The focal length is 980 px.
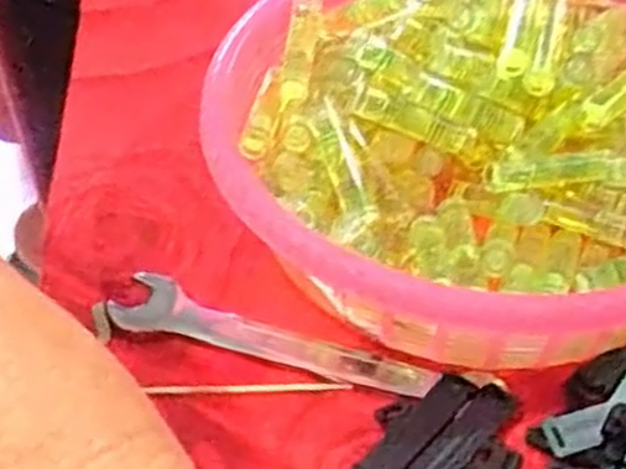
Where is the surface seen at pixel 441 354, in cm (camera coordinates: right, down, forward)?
(3.6, 3.4, 27.2)

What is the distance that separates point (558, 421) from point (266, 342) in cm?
8.6

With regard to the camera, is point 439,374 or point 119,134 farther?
point 119,134

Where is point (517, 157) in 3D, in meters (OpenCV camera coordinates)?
(0.064, -0.024, 0.307)

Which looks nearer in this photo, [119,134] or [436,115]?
[436,115]

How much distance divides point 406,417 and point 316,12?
0.141 m

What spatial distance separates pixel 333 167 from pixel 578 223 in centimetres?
7.8

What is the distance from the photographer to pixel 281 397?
0.908 feet

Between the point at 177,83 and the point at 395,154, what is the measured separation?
0.106m

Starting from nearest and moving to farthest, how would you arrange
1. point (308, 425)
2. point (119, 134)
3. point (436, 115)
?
point (308, 425) → point (436, 115) → point (119, 134)

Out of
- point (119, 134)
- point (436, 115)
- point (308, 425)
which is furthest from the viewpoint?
point (119, 134)

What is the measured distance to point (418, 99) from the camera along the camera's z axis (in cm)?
30.4

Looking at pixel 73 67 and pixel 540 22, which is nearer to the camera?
pixel 540 22

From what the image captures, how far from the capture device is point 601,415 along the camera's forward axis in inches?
10.36

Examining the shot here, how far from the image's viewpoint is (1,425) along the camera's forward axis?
0.435ft

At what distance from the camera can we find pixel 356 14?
0.323 meters

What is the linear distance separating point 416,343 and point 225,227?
3.06 inches

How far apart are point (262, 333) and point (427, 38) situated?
0.112 m

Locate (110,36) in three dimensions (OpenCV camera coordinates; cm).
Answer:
(-7.8, -7.6, 38.2)

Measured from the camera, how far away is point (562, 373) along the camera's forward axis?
280 millimetres

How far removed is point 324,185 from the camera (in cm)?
29.9

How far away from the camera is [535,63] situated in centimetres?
31.7

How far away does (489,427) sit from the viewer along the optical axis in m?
0.265
